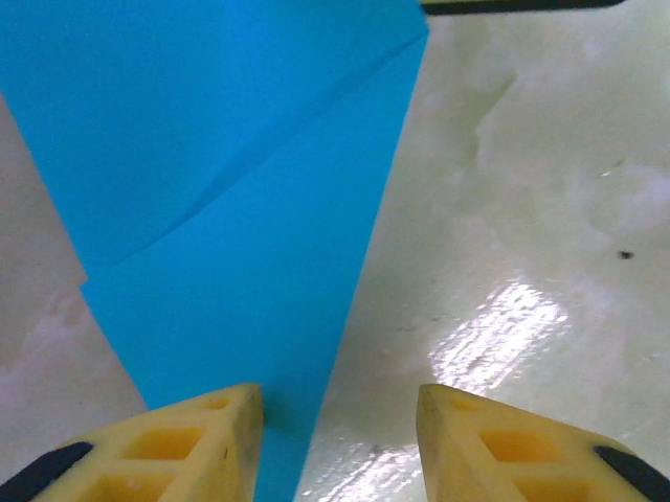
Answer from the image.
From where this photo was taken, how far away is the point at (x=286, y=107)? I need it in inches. 4.3
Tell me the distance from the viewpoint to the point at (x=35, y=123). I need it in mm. 105
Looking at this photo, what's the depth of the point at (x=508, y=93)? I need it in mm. 112
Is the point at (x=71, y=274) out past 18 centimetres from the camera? No
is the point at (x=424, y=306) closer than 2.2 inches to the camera No
